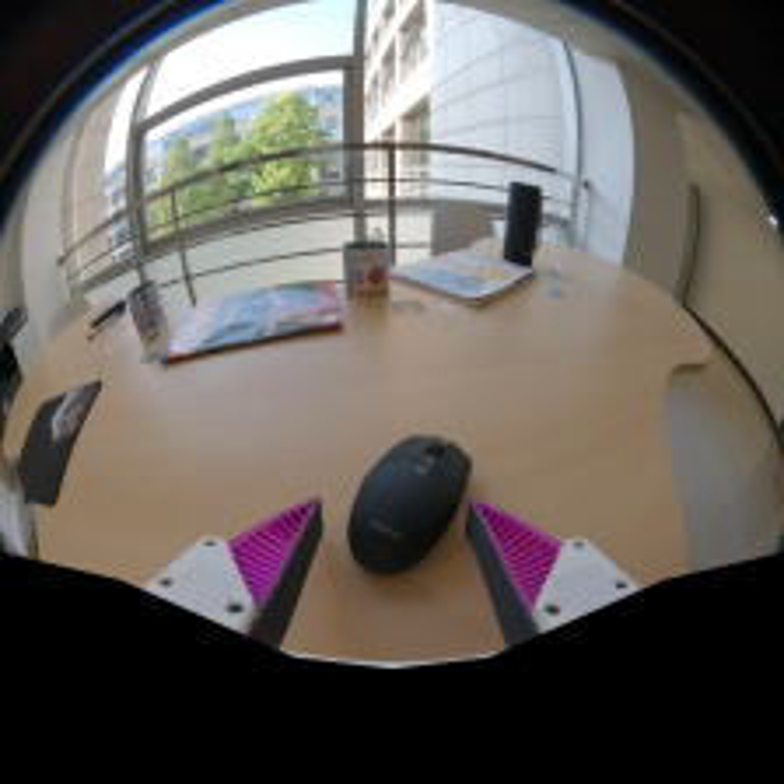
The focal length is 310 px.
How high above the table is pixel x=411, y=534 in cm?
3.0 cm.

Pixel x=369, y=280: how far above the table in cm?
3.4 cm.

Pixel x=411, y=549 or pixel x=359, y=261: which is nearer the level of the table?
Pixel x=411, y=549.

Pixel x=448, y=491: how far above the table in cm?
3.0 cm.

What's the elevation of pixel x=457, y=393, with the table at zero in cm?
0.0 cm.

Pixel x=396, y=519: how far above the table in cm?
3.6 cm.

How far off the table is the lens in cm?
19.9 cm.

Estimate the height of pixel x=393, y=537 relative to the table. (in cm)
3.1 cm.

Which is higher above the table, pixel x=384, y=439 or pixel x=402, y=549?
Pixel x=402, y=549.

